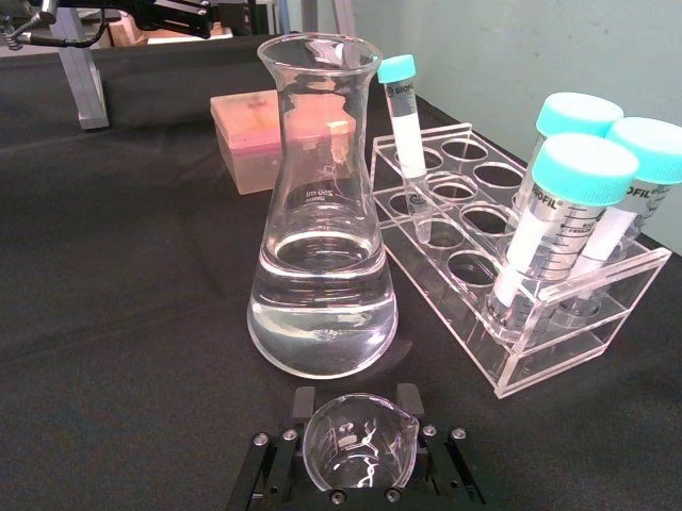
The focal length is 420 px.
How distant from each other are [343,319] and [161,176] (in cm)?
25.2

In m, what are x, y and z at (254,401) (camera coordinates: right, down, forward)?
(-0.042, 0.072, 0.208)

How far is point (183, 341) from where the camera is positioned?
0.769 ft

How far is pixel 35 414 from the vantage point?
0.200 metres

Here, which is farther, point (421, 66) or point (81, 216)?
point (421, 66)

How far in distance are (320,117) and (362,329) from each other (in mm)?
105

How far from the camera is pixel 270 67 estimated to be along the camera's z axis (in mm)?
138

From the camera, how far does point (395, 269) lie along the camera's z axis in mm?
282

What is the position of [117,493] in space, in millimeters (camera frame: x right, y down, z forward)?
(-93, 100, 175)

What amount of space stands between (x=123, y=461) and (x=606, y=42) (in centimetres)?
69.3

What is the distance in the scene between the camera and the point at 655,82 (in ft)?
1.686

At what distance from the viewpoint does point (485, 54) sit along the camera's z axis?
0.740 meters

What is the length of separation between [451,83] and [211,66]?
48.4 centimetres

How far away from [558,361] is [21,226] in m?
0.372

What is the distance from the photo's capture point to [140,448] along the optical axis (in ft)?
0.620

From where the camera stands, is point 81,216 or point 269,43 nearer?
point 269,43

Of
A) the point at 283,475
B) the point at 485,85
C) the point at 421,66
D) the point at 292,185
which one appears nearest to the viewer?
the point at 283,475

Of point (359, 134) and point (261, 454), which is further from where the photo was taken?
point (359, 134)

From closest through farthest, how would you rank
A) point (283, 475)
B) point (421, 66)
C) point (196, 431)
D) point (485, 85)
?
point (283, 475)
point (196, 431)
point (485, 85)
point (421, 66)

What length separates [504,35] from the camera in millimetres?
692

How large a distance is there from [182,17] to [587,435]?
34.2 cm

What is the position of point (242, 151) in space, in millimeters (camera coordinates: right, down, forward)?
(-75, -81, 324)

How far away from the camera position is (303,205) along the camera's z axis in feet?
0.570
